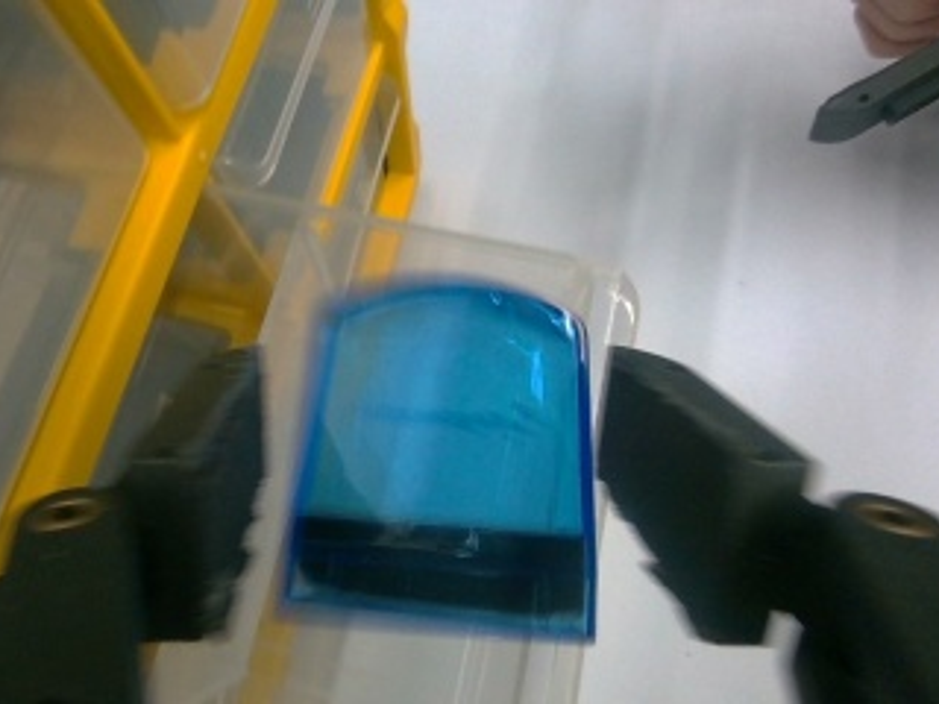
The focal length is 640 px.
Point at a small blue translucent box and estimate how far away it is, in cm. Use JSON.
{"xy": [432, 544], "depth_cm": 8.1}
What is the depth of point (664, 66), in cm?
37.8
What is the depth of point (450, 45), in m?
0.403
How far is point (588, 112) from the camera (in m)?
0.375
